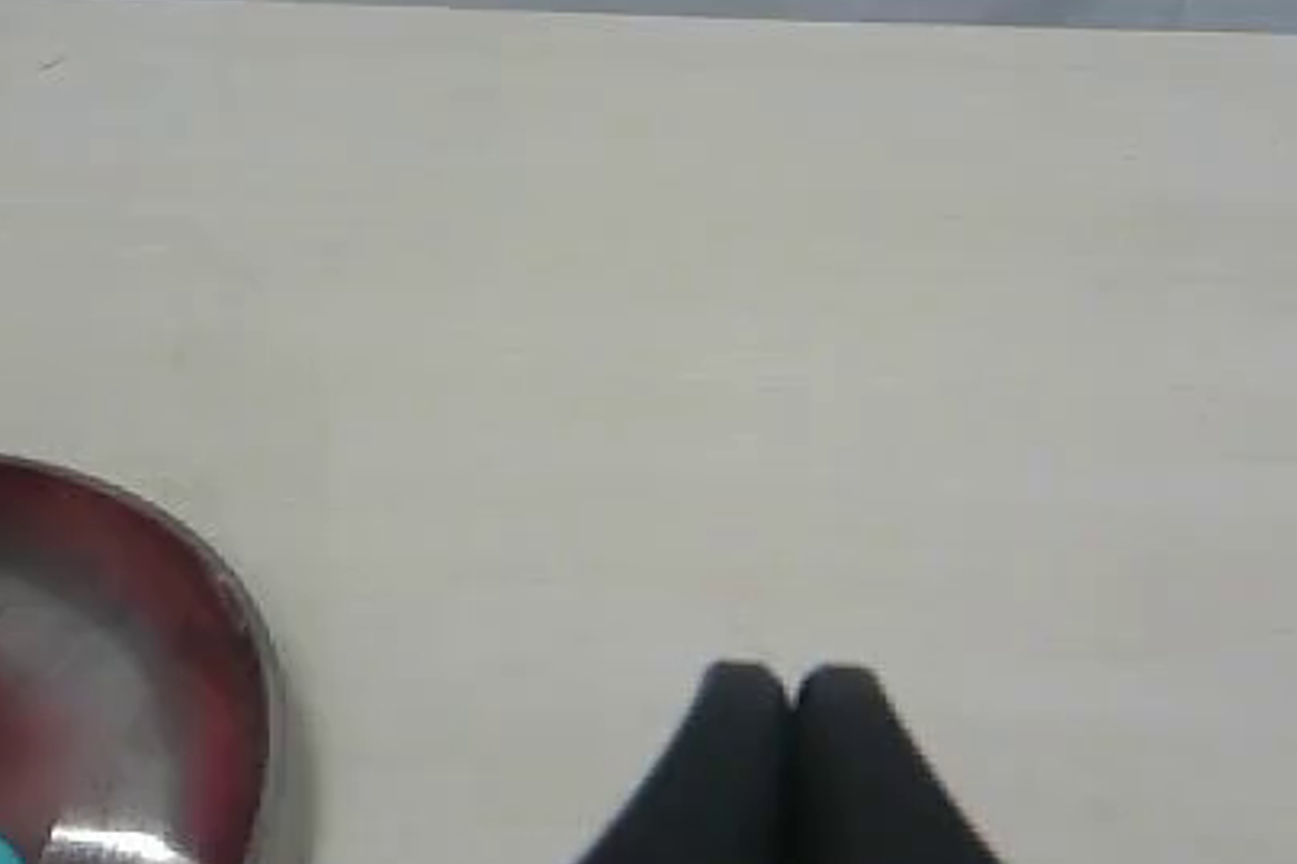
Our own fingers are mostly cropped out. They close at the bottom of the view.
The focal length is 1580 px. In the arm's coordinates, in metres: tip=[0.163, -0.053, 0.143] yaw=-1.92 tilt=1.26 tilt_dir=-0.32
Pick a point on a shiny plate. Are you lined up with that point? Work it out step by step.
Shiny plate: at (219, 672)
Where the gripper would land, going straight down: below the picture
Gap right in the picture ≈ -0.129 m
Gap up in the picture ≈ 0.164 m
Picture right, in the arm's axes = (cos(yaw), sin(yaw)) = (cos(-1.92), sin(-1.92)) = (-0.342, -0.940)
Picture up, in the arm's axes = (-sin(yaw), cos(yaw)) = (0.940, -0.342)
Move = gap right × picture right + gap up × picture up = -0.129 × (-0.342, -0.940) + 0.164 × (0.940, -0.342) = (0.198, 0.065) m
Goal = tip + move = (0.163, -0.053) + (0.198, 0.065) = (0.361, 0.012) m
Length of the move = √(0.198² + 0.065²) = 0.208 m
Lined up (within 0.02 m)? 0.208 ≥ 0.02, so no
